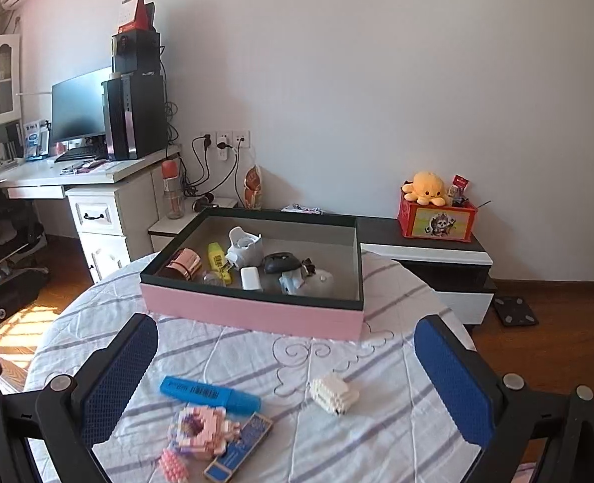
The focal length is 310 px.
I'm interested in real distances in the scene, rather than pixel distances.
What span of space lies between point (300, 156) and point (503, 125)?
103.5 centimetres

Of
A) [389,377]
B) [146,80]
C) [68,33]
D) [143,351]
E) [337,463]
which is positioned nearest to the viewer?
[143,351]

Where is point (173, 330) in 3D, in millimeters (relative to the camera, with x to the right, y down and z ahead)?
(-152, 112, 350)

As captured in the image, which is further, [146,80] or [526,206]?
[526,206]

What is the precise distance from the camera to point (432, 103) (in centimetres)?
120.1

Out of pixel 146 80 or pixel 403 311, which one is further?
pixel 146 80

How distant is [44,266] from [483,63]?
276.2 cm

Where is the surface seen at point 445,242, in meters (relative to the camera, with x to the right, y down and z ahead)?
(0.649, 0.009, 1.242)

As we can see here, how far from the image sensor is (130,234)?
112.3 cm

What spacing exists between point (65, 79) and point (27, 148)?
1.996 feet

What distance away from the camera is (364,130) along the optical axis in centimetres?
130.4

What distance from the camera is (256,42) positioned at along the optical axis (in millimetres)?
1177

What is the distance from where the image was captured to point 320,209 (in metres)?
1.504

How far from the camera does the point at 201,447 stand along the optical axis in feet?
0.657

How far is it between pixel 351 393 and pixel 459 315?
118.7 centimetres

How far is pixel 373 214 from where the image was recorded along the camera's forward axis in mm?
1479

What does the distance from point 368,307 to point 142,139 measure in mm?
1200

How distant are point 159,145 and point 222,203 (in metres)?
0.422

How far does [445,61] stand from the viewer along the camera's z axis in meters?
1.100

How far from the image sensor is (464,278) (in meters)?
1.187

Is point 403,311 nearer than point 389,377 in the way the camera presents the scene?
No

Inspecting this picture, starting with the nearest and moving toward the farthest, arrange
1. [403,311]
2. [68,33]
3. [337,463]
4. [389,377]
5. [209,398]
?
[337,463] < [209,398] < [389,377] < [403,311] < [68,33]

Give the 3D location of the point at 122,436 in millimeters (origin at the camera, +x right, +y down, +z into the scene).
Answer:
(-160, 185, 210)
